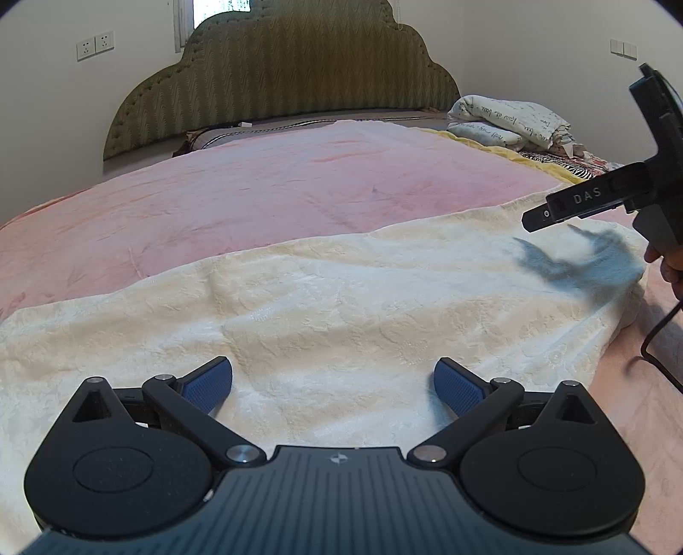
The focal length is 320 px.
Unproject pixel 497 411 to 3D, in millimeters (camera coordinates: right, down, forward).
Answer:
(43, 33, 72)

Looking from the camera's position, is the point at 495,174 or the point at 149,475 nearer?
the point at 149,475

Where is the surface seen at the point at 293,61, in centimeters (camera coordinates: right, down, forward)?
(-20.1, -106.3, 123.5)

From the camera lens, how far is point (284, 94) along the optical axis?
1.31 meters

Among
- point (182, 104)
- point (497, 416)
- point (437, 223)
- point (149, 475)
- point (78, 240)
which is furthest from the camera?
point (182, 104)

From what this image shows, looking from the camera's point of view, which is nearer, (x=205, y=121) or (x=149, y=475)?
(x=149, y=475)

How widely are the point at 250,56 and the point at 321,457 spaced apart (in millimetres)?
1544

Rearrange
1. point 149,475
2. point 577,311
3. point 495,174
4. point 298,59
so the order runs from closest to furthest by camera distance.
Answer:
1. point 149,475
2. point 577,311
3. point 495,174
4. point 298,59

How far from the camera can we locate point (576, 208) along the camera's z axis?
17.4 cm

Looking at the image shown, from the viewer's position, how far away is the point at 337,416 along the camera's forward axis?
0.397 feet

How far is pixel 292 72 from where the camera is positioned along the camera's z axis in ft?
4.16

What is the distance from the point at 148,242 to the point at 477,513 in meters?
0.31

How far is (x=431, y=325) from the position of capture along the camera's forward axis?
6.16 inches

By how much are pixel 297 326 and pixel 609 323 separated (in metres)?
0.20

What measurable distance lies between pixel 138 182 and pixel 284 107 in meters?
1.12

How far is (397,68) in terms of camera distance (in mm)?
1558

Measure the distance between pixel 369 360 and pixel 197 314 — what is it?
92 millimetres

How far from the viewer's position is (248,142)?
0.61 metres

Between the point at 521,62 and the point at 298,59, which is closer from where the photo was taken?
the point at 298,59

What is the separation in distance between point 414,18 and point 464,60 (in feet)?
1.83

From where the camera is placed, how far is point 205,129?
1.14 meters

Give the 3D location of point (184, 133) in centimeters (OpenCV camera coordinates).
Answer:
(-65.0, -65.3, 115.0)

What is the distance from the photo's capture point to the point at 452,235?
0.23 meters
